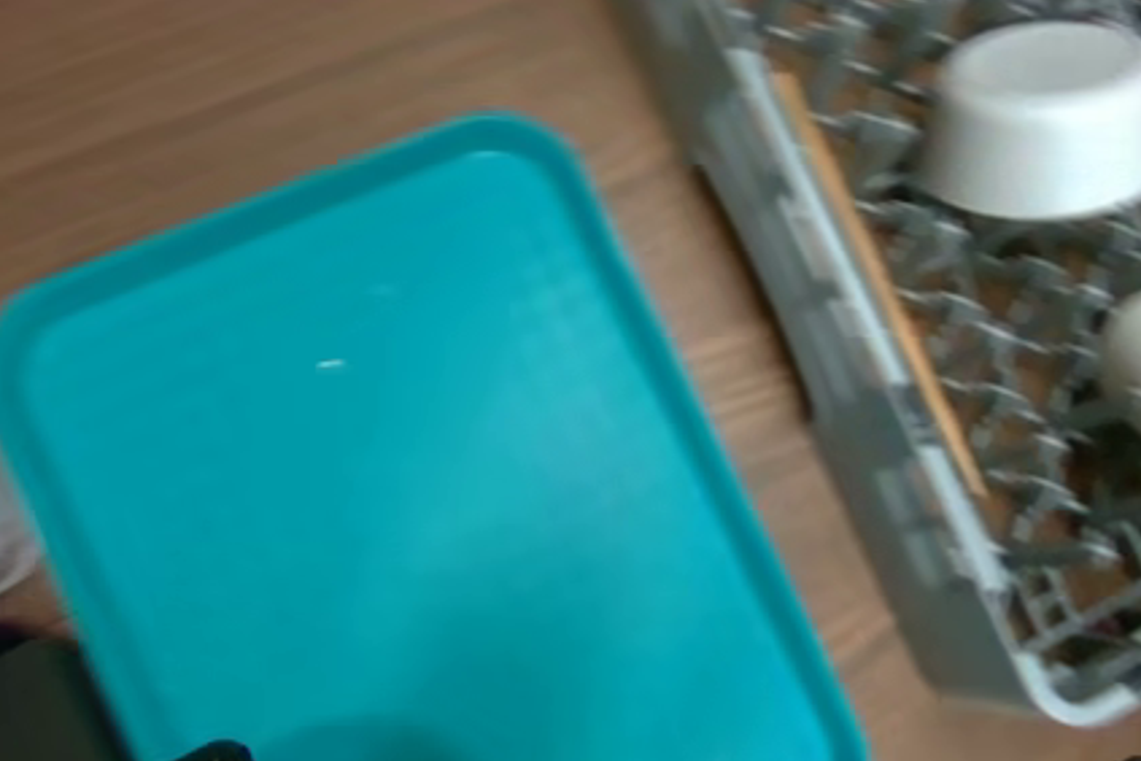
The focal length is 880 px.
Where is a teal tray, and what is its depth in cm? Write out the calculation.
Pixel: (416, 562)
Edges: (122, 729), (712, 436)
Apparent size = √((712 - 122)² + (729 - 436)²) = 659 px
Real size ≈ 30.5 cm
Depth = focal length · real size / apparent size = 880 · 30.5 / 659 = 40.7 cm
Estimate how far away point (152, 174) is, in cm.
43.4
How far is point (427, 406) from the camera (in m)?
0.44
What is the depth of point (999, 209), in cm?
40.0
